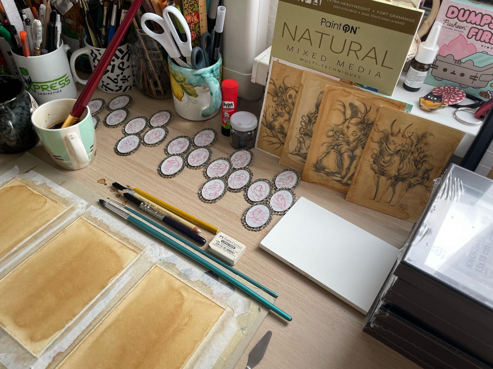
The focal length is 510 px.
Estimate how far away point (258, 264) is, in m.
0.619
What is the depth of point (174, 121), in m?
0.792
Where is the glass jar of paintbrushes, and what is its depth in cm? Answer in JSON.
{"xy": [149, 65], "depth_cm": 78.7}
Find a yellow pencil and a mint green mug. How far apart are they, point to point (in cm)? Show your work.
Yellow pencil: pixel (176, 210), depth: about 65.9 cm
Mint green mug: pixel (67, 138), depth: about 66.1 cm
Gap across the image: about 16.9 cm
Depth gap = 66.1 - 65.9 = 0.2 cm
Straight-line distance = sqrt(gap across the image^2 + depth gap^2) = sqrt(16.9^2 + 0.2^2) = 16.9 cm
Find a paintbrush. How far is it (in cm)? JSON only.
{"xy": [195, 258], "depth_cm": 60.8}
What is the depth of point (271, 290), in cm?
59.6
